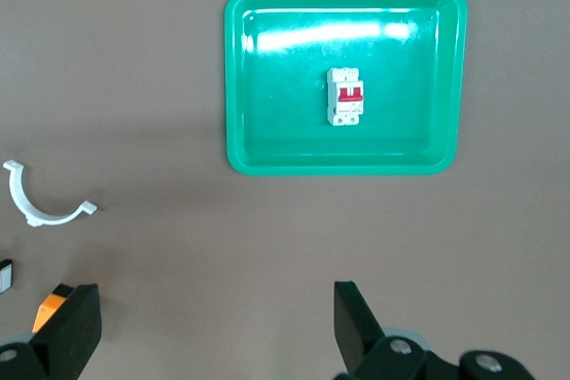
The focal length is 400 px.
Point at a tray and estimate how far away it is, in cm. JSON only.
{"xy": [399, 34], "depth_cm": 56.9}
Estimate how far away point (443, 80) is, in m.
0.57
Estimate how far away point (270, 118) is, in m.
0.60
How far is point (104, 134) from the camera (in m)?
0.61
